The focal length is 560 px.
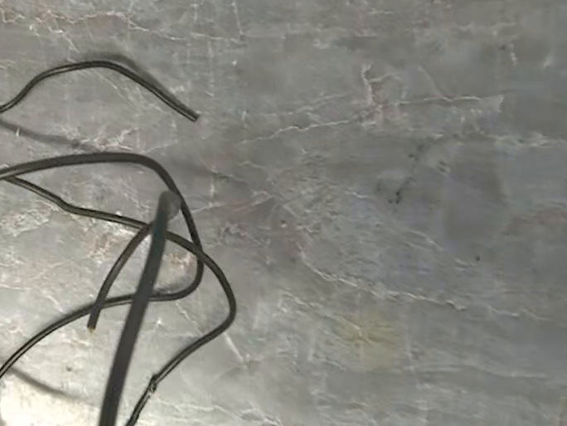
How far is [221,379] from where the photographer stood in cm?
22.9

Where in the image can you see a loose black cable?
(142,291)

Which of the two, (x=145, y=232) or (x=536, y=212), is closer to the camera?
(x=145, y=232)

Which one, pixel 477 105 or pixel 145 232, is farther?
pixel 477 105

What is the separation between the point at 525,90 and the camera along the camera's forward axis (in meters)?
0.24

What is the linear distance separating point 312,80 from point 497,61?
0.07m

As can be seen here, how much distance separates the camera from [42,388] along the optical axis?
21.7 cm

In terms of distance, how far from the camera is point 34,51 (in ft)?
0.70

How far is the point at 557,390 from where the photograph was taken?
24.8 centimetres

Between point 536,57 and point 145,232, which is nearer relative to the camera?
point 145,232

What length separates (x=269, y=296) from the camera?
23.1 centimetres

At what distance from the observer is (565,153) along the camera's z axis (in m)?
0.25

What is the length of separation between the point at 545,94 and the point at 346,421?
13.5 centimetres

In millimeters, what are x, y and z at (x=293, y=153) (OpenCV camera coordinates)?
(2, -23, 232)

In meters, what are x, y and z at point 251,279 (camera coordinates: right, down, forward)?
(-0.014, 0.024, 0.230)

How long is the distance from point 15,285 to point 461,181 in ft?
0.58

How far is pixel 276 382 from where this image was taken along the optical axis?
23.2 cm

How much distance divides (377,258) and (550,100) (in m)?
0.08
